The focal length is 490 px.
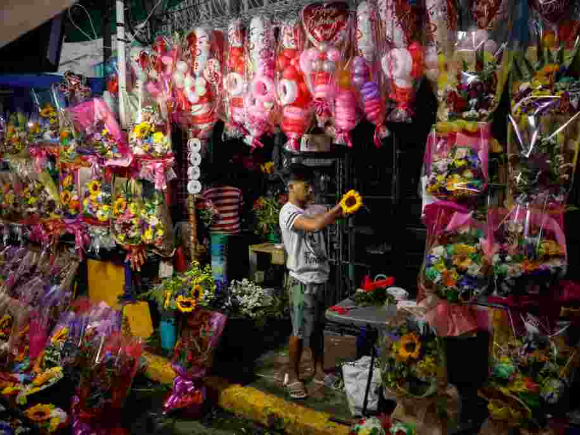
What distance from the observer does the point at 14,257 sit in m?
6.31

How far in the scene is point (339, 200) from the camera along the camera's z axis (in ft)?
19.3

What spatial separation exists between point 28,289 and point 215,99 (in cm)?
250

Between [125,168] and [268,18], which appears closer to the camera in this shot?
[268,18]

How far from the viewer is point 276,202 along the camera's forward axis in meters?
6.85

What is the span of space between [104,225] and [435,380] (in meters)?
4.24

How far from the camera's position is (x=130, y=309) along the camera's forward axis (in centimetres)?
605

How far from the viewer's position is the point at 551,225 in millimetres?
2853

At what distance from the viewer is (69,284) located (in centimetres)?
590

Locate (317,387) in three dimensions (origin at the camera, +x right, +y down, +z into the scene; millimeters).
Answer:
(261, 1612, 4678)

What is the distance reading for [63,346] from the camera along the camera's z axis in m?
3.54

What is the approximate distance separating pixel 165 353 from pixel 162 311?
486mm

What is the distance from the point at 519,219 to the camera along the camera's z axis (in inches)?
115

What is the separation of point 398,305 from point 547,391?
109 centimetres

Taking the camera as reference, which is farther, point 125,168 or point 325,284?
point 125,168

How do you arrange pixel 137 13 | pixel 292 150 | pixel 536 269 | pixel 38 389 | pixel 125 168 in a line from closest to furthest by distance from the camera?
1. pixel 536 269
2. pixel 38 389
3. pixel 292 150
4. pixel 125 168
5. pixel 137 13

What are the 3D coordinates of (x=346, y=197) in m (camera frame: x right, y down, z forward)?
(0.43, -0.15, 3.77)

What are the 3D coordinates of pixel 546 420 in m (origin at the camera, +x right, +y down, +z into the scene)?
(1.47, 1.16, 2.78)

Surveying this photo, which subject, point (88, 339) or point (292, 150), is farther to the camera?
point (292, 150)

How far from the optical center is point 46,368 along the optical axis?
11.3ft

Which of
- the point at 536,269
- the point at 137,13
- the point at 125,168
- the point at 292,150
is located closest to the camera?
the point at 536,269

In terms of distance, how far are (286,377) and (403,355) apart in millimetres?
2032

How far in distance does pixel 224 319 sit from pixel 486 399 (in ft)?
7.71
